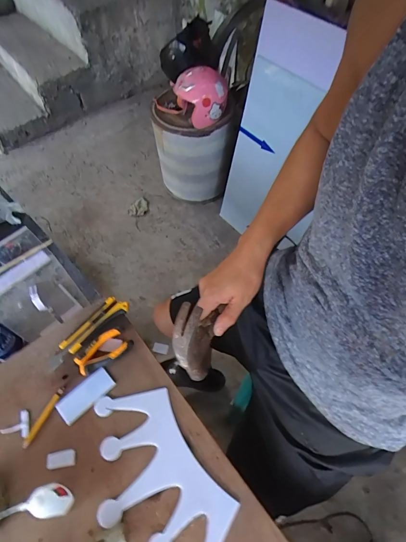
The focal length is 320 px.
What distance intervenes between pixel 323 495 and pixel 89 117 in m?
2.36

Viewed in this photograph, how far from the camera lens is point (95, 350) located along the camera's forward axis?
55.3cm

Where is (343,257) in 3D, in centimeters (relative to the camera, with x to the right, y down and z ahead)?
(15.5, -1.5, 35.2)

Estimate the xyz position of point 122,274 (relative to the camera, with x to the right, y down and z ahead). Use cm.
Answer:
(-38.6, 1.7, 154.3)

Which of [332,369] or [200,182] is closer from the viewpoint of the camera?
[332,369]

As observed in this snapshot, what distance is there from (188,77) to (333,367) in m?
1.30

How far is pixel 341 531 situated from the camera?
3.317 ft

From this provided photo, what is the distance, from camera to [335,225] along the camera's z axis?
35.6cm

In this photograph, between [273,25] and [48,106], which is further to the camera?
[48,106]

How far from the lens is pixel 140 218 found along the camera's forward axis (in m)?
1.72

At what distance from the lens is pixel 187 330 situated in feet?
1.36

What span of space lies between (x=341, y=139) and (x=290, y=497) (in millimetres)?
543

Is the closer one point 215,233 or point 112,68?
point 215,233

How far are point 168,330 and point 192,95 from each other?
1011 millimetres

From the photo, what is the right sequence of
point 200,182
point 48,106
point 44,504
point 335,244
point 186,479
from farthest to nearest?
point 48,106
point 200,182
point 186,479
point 44,504
point 335,244

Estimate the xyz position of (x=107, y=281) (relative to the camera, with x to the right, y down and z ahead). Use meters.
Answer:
(-0.452, 0.049, 1.508)

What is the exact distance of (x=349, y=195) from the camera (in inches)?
12.96

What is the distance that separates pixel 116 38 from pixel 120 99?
1.199ft

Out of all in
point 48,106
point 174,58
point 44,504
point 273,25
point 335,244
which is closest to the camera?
point 335,244

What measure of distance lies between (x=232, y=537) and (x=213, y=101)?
4.627 feet

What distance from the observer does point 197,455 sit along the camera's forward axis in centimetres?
48.4

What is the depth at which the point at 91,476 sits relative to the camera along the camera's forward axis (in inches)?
18.57

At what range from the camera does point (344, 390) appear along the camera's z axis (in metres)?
0.45
